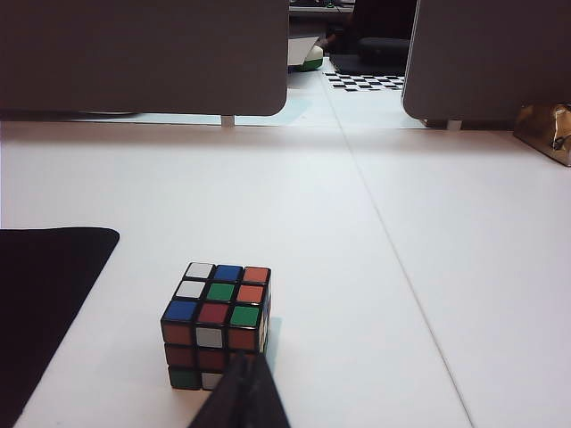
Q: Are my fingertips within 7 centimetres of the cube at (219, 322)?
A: no
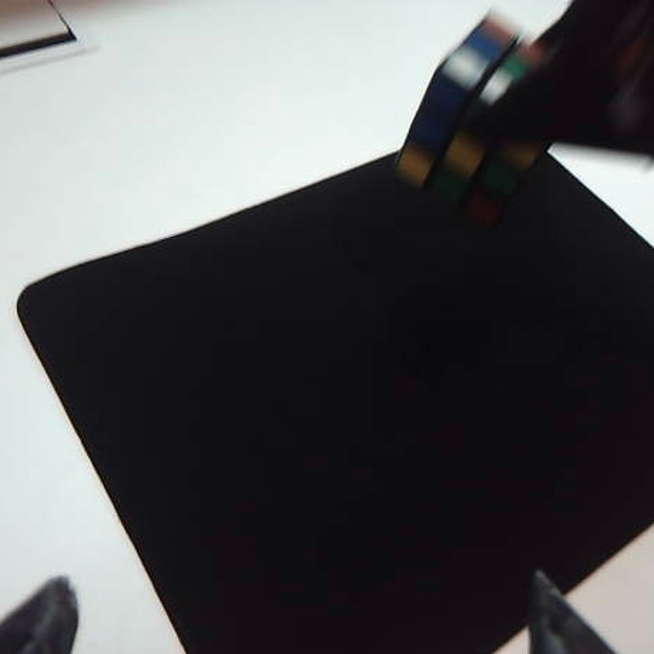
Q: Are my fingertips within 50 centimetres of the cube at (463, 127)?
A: yes
